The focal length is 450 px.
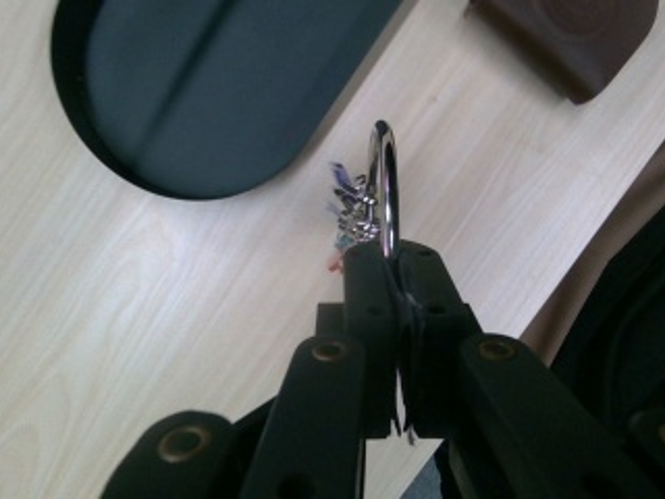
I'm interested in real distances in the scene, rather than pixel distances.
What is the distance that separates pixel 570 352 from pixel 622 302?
5.9 cm

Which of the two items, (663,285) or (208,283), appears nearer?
(208,283)

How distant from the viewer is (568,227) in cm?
31.2

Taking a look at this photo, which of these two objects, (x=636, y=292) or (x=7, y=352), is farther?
(x=636, y=292)

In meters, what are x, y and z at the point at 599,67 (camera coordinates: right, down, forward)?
(0.162, -0.111, 0.268)

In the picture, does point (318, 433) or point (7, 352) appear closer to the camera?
point (318, 433)

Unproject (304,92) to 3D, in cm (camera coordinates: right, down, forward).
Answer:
(-1.8, -10.0, 28.8)

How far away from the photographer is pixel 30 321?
299 mm

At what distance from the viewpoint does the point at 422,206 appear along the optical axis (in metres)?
0.304

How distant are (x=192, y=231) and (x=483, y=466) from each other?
261mm

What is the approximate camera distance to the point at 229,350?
1.021 feet

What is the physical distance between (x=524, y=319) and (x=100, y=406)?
0.992 feet

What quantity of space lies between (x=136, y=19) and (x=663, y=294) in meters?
0.431

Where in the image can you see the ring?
(383, 188)

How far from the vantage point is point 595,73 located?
0.880 feet

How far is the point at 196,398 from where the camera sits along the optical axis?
0.315 metres

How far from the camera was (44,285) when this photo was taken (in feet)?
0.973

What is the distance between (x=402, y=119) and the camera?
0.294 meters
